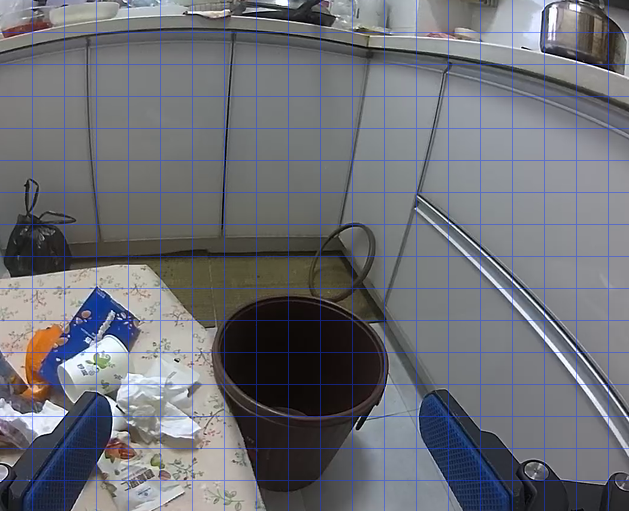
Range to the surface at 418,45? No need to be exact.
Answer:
73 cm
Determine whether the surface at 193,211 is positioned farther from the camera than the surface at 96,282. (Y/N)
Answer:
Y
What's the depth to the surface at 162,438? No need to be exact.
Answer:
37 cm
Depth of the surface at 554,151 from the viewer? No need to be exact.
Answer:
46 cm
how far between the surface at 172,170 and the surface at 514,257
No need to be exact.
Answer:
89 cm
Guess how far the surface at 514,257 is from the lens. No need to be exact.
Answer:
55 cm
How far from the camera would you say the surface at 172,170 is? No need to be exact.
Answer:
99 cm
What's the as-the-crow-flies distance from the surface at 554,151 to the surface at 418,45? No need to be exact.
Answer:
43 cm
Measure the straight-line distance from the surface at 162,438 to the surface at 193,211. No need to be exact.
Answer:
82 cm
